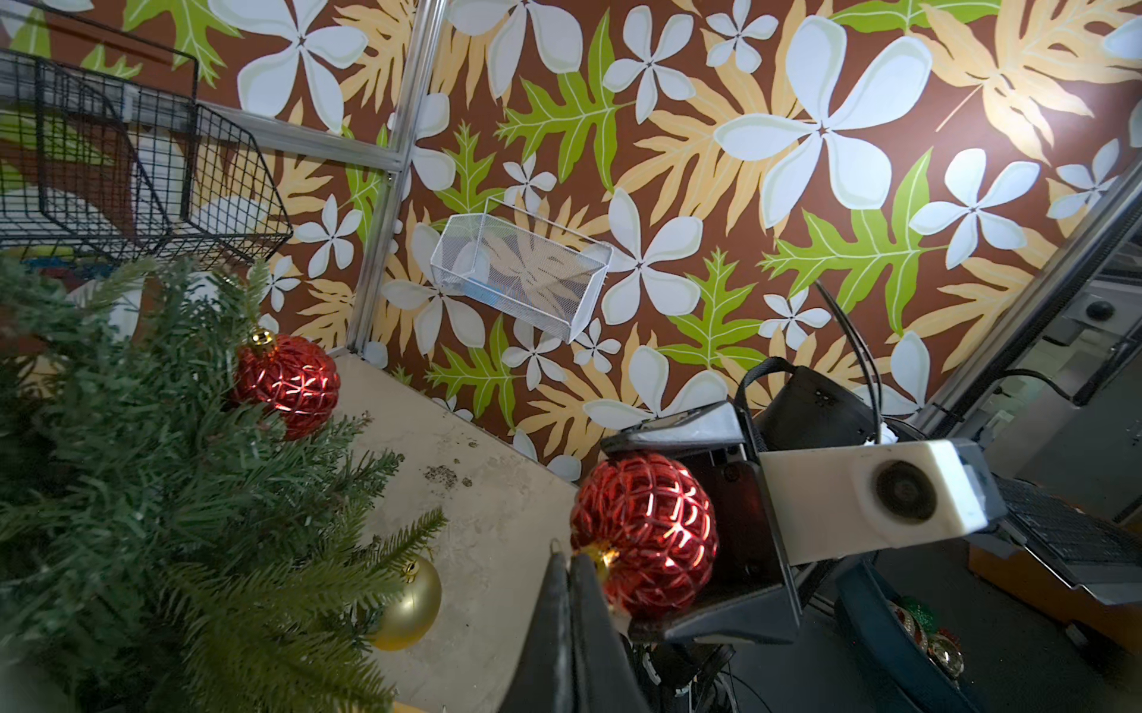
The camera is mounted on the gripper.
**Question:** A robot computes the horizontal offset from the red bauble at (644,511) to the tree in image pixels, with x increasing rightward. Is that offset positive or negative?
**Answer:** negative

**Question:** Sorting objects by depth in ascending order, with depth measured from the camera, which comes first, the gold bauble at (410,615) or the tree?
**Answer:** the tree

**Question:** If the image is cropped to the columns between its right edge and the red bauble at (644,511)'s center, is the tree's center inside the crop?
**Answer:** no

**Question:** In a depth map from this camera where larger values mean farther, would the red bauble at (644,511) have a larger value than the gold bauble at (410,615)?
**Answer:** no

